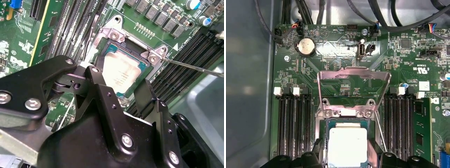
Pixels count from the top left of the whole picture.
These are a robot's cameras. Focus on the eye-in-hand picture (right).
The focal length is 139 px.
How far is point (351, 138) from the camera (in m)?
0.151
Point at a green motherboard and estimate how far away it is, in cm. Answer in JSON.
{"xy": [400, 70], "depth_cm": 17.1}
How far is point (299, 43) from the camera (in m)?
0.165
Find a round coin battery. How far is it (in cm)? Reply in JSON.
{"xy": [305, 46], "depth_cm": 16.5}
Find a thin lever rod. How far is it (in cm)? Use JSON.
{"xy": [381, 134], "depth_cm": 16.3}
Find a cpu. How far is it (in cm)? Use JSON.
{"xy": [347, 146], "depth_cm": 15.0}
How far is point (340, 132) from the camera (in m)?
0.153
